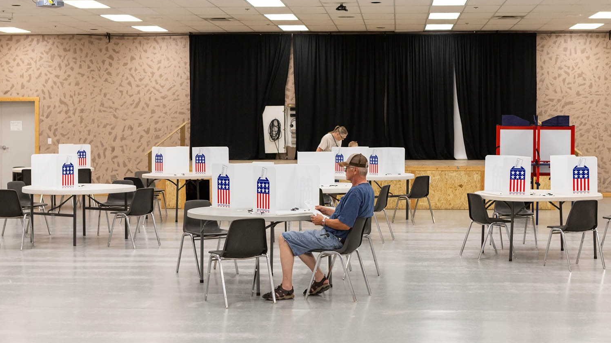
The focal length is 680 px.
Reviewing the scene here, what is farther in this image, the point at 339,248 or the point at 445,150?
the point at 445,150

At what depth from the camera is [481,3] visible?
1166 cm

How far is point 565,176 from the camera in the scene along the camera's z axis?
7.66 m

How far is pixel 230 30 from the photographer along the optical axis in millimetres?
14943

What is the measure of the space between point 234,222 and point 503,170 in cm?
380

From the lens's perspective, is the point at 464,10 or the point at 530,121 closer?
the point at 464,10

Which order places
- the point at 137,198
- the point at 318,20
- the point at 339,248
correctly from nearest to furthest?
the point at 339,248
the point at 137,198
the point at 318,20

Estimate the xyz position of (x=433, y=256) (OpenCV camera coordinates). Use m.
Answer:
(1.43, 0.96, 7.61)

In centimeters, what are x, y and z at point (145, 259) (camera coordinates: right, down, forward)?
(-176, 97, 741)

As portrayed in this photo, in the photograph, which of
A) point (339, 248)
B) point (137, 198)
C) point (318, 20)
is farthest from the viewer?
point (318, 20)

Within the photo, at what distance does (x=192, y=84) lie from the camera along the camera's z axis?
15.3 metres

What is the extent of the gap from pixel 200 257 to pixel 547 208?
793 centimetres

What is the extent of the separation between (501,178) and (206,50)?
9.14 m

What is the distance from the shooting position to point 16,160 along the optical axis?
51.1 ft

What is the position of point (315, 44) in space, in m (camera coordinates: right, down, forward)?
(0.22, -2.88, 15.36)

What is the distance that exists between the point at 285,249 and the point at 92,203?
28.8 ft

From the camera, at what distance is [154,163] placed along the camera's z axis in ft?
36.3

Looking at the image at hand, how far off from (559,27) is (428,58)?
111 inches

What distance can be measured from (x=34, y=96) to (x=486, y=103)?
403 inches

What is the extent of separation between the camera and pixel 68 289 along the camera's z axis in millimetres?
5925

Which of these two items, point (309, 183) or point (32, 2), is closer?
point (309, 183)

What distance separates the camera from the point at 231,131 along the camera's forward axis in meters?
15.5

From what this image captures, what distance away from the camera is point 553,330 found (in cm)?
470
